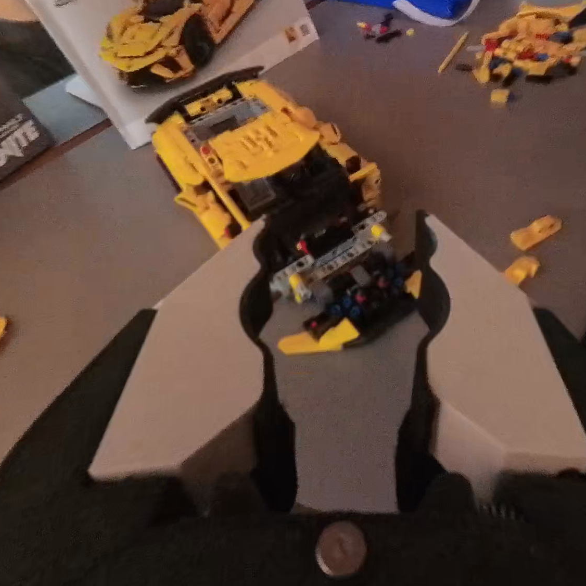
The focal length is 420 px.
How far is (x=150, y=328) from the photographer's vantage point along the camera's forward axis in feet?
0.305

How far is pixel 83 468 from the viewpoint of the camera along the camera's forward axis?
6.9 cm

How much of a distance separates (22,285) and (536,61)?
504mm

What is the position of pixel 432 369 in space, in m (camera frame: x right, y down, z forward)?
(0.027, 0.014, 0.077)

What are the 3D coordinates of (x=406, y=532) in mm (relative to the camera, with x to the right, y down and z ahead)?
(14, 29, 52)

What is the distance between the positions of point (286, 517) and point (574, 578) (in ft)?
0.112

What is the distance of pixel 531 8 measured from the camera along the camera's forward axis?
418 millimetres

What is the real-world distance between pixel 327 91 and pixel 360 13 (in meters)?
0.194

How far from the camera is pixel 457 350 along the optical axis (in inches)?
3.12

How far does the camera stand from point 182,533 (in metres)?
0.056

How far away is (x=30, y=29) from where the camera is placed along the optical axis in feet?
8.925

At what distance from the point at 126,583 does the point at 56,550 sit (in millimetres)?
14

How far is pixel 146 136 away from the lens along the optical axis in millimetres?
441

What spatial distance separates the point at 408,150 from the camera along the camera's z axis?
1.134 ft

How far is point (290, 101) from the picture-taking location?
13.44 inches

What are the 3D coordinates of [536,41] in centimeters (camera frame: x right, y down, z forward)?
(25.6, -26.5, 38.3)
